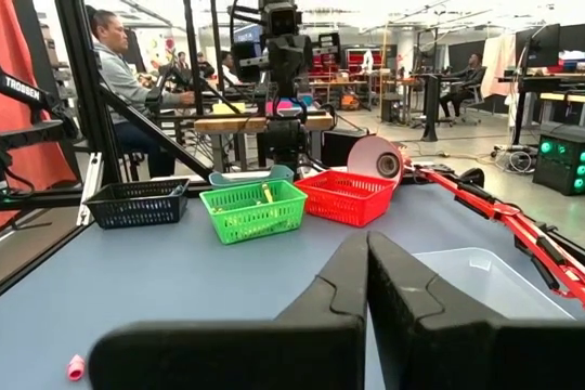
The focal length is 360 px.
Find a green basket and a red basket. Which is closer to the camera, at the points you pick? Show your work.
Green basket: pixel (246, 220), depth: about 52.1 cm
Red basket: pixel (335, 202), depth: about 58.0 cm
Compare the depths: 52.1 < 58.0
Closer to the camera: green basket
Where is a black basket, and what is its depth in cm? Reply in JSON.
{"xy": [128, 205], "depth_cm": 58.0}
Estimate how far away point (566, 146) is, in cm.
284.5
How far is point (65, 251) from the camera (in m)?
0.520
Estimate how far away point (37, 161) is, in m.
3.048
